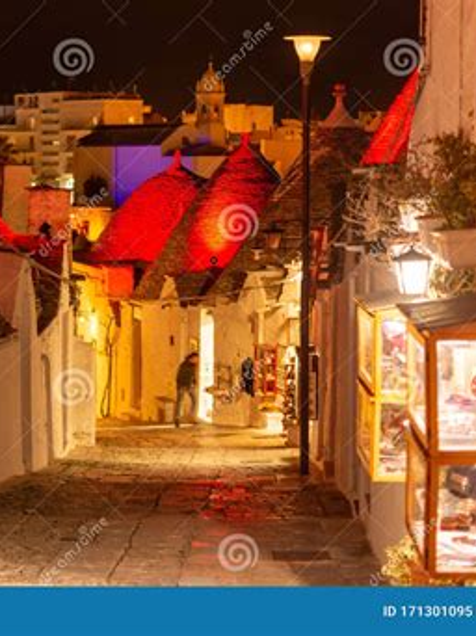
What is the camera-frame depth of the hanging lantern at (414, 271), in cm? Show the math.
Edges: (412, 246), (412, 296)
Actual size across the view ≈ 37.4 cm
Size in pixels = 296 - 246 = 50 px
Focal length ≈ 1640 px
Distance = focal length * actual size / size in pixels = 1640 * 37.4 / 50 = 1226.7 cm
